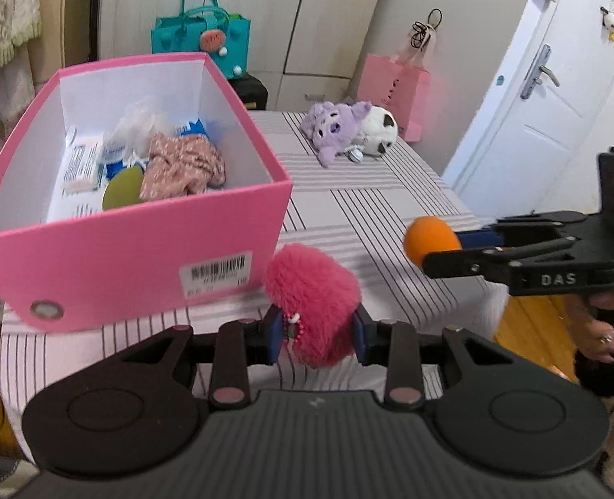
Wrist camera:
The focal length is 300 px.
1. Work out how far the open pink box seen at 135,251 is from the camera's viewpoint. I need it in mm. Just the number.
145
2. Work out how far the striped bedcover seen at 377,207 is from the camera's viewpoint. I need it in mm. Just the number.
362
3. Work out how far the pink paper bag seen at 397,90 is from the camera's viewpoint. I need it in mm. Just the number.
909
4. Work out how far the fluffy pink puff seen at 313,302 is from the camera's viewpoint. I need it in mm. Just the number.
136
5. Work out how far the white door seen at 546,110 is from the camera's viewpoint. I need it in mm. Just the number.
776
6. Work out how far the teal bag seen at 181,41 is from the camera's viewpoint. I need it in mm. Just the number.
634
